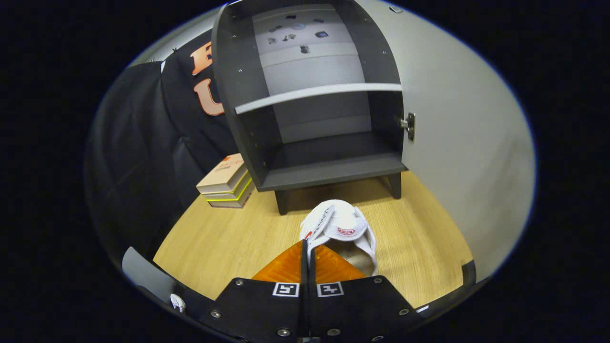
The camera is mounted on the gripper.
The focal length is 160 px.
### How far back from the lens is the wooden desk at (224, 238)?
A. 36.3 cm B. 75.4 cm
A

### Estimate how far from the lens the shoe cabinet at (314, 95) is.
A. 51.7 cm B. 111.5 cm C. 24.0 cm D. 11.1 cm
C

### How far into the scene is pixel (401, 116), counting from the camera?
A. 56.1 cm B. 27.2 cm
B

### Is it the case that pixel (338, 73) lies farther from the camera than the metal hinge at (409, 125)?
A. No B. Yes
B

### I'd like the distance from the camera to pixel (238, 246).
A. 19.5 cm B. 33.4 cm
B

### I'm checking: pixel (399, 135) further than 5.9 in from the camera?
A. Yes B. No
A

